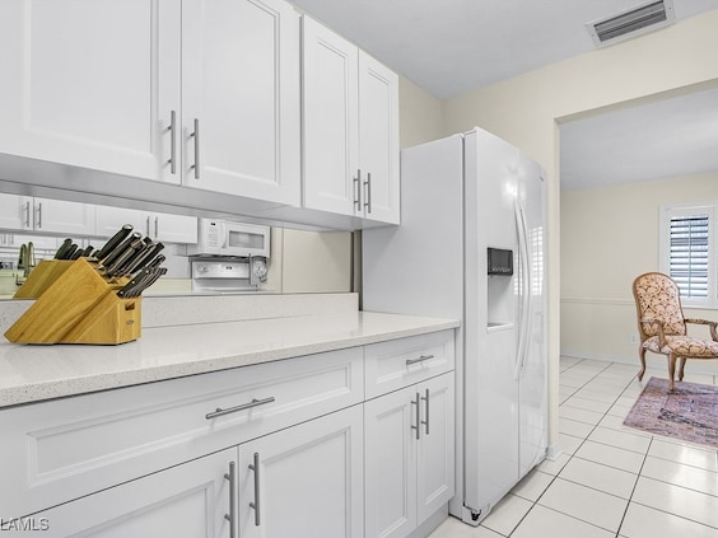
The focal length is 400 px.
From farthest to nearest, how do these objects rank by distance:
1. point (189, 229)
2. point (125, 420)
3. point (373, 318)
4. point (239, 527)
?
point (373, 318) → point (189, 229) → point (239, 527) → point (125, 420)

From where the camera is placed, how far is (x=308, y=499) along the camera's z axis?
3.90 feet

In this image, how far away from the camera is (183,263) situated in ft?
5.28

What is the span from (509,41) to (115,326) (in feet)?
7.99

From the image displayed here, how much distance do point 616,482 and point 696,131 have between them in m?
3.14

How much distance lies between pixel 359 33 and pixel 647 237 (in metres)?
4.82

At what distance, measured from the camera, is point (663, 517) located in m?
1.84

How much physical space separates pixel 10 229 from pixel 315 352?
40.2 inches

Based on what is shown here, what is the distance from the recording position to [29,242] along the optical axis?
1277 mm

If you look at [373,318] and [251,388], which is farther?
[373,318]

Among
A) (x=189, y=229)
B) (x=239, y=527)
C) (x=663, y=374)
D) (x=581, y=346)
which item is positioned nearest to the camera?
(x=239, y=527)

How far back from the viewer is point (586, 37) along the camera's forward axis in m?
2.21

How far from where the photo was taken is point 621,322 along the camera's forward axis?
521cm

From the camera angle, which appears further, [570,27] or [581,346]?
[581,346]

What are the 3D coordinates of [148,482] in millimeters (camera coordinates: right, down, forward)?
(-453, 460, 862)

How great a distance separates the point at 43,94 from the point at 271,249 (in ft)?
3.40

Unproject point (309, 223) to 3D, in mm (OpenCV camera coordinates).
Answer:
(-250, -237, 2041)

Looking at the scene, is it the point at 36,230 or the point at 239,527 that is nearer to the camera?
the point at 239,527

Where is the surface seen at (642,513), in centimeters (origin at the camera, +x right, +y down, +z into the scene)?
(137, 118, 187)

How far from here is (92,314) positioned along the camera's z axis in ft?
3.51

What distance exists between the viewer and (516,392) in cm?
201

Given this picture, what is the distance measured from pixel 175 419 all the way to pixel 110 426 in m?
0.13

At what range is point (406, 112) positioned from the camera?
270cm
